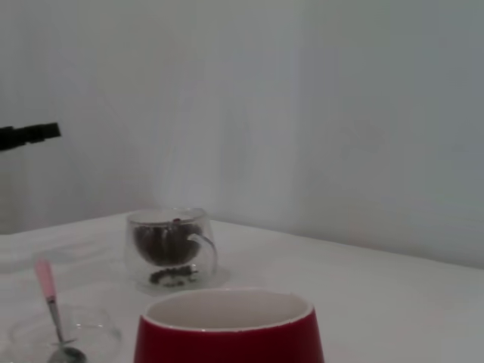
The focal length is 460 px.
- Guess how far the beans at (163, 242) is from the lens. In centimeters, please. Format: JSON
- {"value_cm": 46.9}
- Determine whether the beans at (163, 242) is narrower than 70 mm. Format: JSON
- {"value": true}
